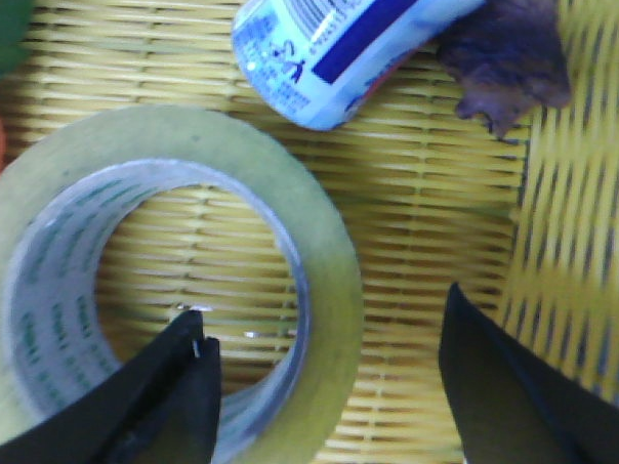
> Sweeping your eyes right to left across the picture, which one do you see second, the tape at (60,200) or the small bottle at (321,38)?
A: the tape
B: the small bottle
A
> If the photo is rotated 90 degrees clockwise, which ends up farther left: the tape at (60,200) or the small bottle at (321,38)?
A: the small bottle
B: the tape
B
> Is a leftward move in the image the correct choice for getting from the tape at (60,200) to the small bottle at (321,38)?
A: no
B: yes
A
